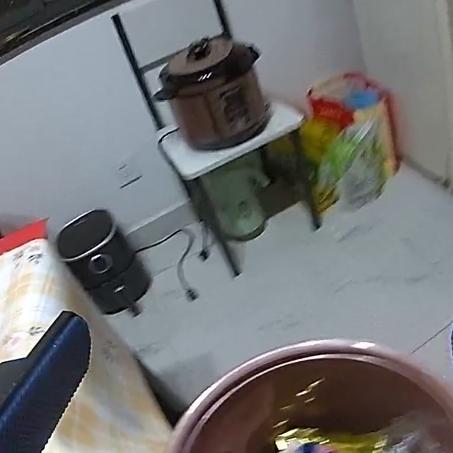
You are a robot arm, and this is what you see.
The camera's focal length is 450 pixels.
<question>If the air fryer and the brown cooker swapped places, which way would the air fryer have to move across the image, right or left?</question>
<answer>right</answer>
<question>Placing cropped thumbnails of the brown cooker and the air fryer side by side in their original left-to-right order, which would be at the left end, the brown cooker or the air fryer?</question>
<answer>the air fryer</answer>
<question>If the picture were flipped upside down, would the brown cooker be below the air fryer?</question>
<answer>yes</answer>
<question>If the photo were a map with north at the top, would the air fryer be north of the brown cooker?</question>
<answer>no</answer>
